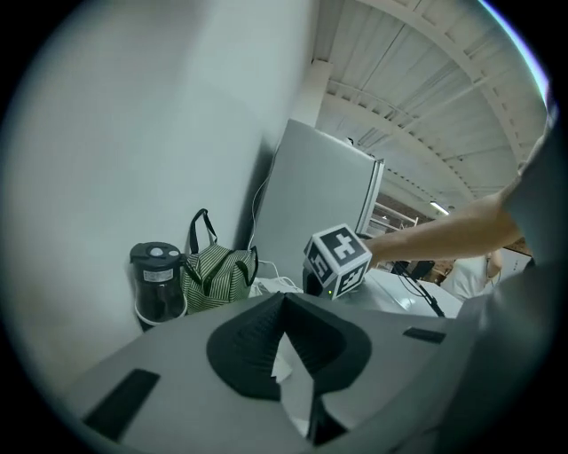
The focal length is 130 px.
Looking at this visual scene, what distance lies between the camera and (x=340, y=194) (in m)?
0.682

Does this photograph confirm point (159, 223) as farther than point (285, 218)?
No

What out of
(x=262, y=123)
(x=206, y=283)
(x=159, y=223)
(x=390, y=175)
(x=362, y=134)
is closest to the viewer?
(x=159, y=223)

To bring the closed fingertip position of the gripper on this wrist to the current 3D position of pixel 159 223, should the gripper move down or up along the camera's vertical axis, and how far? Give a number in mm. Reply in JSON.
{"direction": "up", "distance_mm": 53}

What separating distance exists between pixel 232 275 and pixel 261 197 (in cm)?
45.2

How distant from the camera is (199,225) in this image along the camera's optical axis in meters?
0.373

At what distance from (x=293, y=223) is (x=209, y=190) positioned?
0.418 metres

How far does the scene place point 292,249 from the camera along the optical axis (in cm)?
69.7

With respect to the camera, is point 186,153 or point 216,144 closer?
point 186,153

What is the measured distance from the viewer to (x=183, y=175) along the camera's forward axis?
0.857ft

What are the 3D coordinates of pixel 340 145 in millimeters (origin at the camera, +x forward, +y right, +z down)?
(633, 303, -424)

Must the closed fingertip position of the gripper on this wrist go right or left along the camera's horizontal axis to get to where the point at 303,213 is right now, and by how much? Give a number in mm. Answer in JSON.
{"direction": "right", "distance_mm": 92}

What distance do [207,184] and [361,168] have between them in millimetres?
770

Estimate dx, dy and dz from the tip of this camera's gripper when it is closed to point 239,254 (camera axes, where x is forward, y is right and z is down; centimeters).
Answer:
(34.8, -16.9, 5.5)

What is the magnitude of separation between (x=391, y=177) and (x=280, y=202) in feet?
15.236

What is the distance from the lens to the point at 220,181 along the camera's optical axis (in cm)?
43.4

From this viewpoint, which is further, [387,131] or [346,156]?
[387,131]

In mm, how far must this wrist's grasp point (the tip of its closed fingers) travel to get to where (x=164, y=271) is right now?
186

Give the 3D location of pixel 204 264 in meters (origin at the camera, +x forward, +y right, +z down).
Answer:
(0.342, -0.229, 0.117)

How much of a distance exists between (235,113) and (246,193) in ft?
1.327

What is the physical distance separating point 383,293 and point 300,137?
703 mm

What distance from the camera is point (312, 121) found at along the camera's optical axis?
3.993ft

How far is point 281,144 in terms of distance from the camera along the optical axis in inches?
23.32

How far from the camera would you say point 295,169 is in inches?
24.65

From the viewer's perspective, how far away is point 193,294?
0.304m

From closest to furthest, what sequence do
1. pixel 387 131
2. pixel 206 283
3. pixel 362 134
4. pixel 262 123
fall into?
pixel 206 283 < pixel 262 123 < pixel 387 131 < pixel 362 134

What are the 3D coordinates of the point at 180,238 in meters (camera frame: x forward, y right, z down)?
(0.305, -0.278, 0.040)
